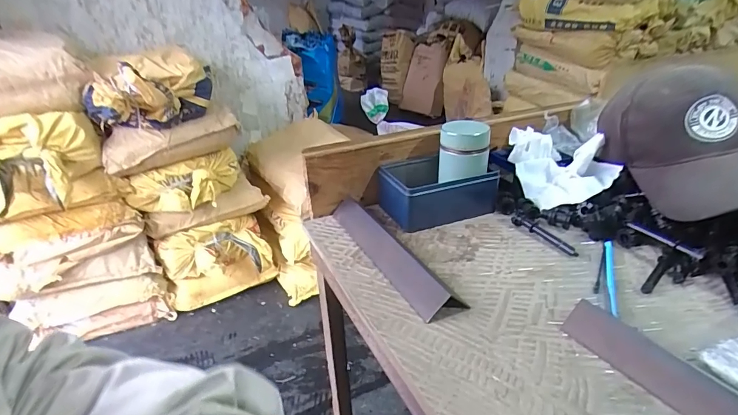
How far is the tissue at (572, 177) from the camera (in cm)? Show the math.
Opposite edges: (515, 168), (622, 168)
Physical span: about 15.5 cm
Span in the image = 622 - 515 = 107 px
Focal length: about 420 px
Depth = focal length * physical span / span in the image = 420 * 15.5 / 107 = 60.8 cm
